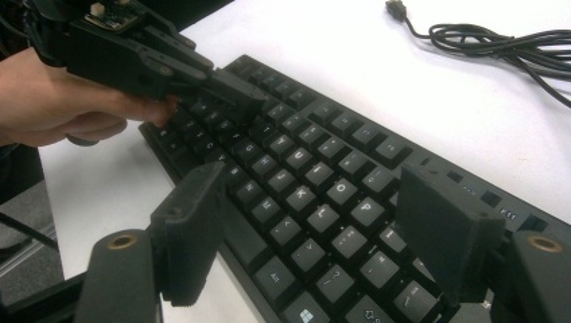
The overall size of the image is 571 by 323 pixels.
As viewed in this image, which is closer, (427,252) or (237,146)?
(427,252)

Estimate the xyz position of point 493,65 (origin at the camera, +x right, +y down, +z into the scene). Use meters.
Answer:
(0.165, -0.076, 0.230)

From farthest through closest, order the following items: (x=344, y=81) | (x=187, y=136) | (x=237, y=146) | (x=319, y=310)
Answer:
(x=344, y=81)
(x=187, y=136)
(x=237, y=146)
(x=319, y=310)

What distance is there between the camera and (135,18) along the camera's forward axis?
0.186 metres

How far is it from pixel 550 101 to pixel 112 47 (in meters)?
0.275

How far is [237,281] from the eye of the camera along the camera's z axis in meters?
0.169

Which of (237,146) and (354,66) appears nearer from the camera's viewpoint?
(237,146)

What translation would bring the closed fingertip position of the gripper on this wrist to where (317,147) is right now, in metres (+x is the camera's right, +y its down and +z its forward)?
(0.012, -0.016, 0.082)

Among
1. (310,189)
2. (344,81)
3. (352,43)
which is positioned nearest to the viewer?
(310,189)

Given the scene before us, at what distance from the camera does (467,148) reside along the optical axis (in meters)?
0.188

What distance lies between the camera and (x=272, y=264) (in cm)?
15.0

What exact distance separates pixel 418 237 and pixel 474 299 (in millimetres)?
21

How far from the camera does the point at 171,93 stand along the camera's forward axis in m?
0.179

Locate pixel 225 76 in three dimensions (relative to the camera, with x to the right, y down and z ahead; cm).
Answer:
(-4.2, -6.0, 20.6)

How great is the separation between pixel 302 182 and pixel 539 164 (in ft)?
0.453

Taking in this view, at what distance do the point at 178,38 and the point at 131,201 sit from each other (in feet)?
0.428

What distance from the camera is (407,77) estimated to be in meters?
0.246

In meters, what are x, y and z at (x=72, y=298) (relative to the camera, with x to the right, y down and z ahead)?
(-0.044, 0.029, 0.061)

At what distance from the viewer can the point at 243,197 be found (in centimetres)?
18.2

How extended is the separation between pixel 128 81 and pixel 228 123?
7.9 centimetres

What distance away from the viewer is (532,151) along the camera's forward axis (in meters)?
0.175

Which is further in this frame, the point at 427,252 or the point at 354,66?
the point at 354,66

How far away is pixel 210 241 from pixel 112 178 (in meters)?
0.215

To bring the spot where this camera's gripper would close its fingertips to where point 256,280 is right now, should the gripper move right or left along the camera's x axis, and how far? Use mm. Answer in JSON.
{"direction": "left", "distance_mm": 23}

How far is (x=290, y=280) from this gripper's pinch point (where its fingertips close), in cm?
6.0

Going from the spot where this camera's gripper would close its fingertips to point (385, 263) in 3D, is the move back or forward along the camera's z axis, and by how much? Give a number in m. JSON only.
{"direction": "forward", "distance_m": 0.022}

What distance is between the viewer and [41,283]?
98.2 cm
